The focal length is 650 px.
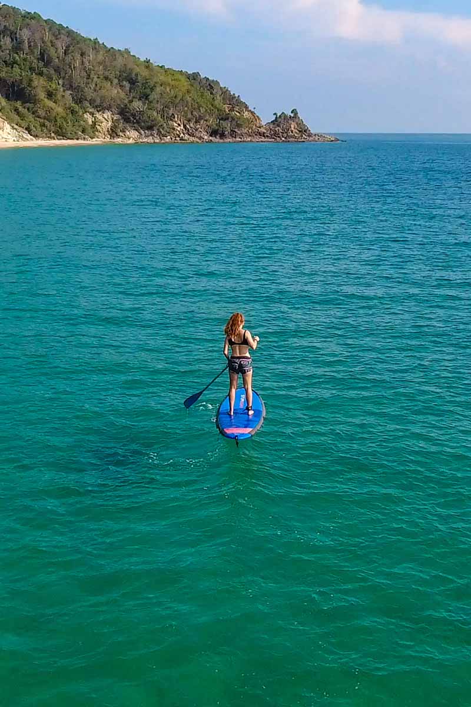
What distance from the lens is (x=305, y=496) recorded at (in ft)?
52.9

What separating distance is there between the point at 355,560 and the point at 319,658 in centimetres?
284

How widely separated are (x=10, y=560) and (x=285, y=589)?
5805 mm

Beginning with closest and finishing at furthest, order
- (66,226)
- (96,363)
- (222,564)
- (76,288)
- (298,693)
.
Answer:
(298,693)
(222,564)
(96,363)
(76,288)
(66,226)

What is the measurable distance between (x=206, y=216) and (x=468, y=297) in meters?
32.8

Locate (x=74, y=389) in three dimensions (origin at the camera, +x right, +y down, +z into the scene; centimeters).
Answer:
(-545, 122, 2195)

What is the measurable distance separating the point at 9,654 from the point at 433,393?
15334 millimetres

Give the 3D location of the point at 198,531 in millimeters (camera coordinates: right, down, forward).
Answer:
(-852, 4047, 14797)

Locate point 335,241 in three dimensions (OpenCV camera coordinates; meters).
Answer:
(7.48, -8.35, 48.34)

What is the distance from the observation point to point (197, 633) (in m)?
11.9

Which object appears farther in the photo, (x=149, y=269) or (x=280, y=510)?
(x=149, y=269)

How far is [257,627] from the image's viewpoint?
475 inches

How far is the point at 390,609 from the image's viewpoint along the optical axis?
12.6 metres

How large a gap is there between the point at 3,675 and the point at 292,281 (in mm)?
28078

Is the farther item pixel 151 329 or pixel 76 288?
pixel 76 288

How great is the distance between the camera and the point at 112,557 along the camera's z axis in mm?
13836

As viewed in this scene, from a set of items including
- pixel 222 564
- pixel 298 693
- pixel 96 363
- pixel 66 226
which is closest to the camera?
pixel 298 693

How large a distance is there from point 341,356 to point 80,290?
15400 mm

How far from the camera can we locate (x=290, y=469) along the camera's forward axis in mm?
17359

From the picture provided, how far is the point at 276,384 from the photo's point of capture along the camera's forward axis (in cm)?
2267

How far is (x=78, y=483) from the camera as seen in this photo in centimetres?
1656

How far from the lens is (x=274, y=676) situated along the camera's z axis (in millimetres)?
11062

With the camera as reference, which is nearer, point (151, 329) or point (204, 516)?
point (204, 516)
